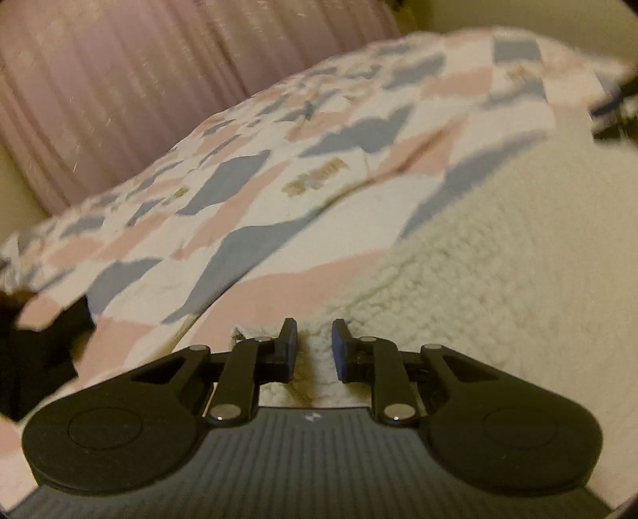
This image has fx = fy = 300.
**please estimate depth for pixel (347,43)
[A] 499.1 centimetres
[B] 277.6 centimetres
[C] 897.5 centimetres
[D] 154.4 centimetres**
D

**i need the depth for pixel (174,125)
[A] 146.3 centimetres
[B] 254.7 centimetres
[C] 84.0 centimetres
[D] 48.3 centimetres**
A

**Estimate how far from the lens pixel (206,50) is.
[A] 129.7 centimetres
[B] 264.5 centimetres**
A

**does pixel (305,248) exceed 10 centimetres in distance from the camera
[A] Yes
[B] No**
A

